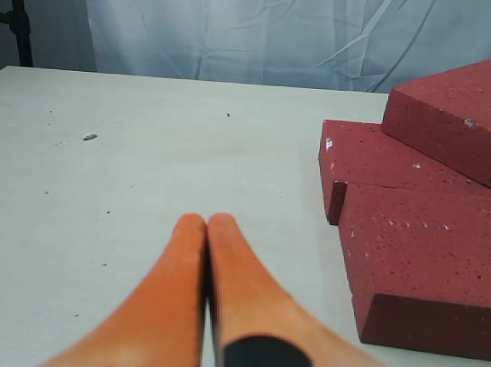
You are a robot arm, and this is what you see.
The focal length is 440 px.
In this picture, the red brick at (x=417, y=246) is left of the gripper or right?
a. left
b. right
b
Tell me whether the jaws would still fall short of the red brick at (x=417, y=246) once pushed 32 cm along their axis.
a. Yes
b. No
b
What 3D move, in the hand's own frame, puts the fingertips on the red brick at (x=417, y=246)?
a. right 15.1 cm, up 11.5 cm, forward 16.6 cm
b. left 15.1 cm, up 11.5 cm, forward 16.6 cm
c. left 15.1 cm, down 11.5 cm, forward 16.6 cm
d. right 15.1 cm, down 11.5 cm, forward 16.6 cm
d
